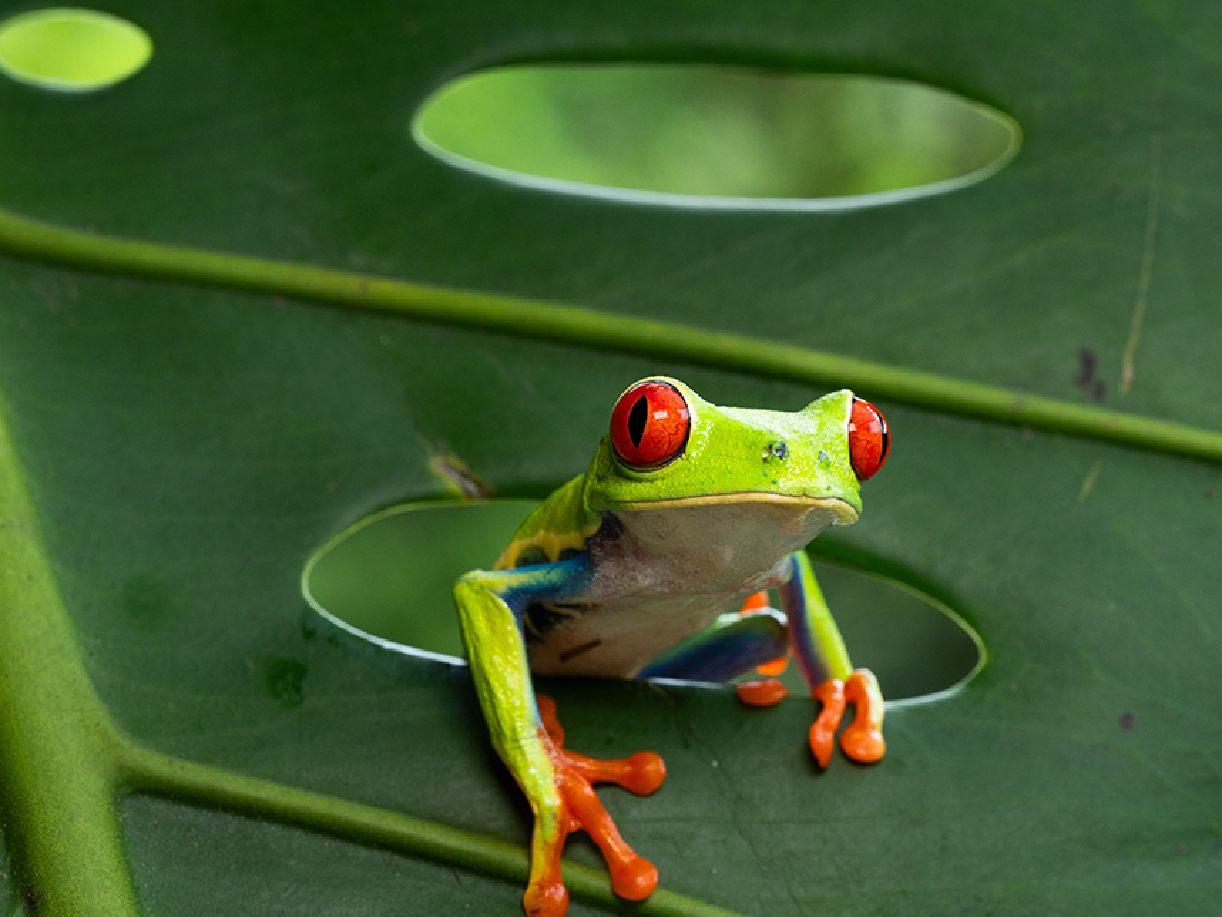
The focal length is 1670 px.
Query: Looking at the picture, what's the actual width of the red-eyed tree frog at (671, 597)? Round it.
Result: 1 inch.
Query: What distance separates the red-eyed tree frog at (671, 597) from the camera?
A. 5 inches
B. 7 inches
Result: A.
